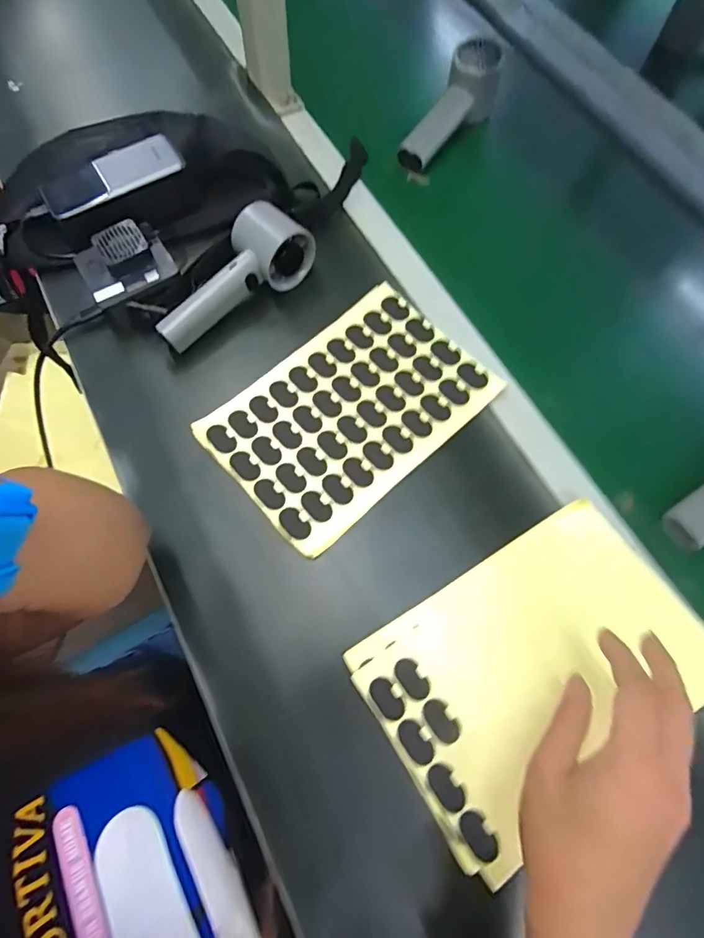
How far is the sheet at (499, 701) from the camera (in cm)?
33.2
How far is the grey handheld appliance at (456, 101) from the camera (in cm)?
51.6
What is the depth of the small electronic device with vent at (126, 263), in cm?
43.0
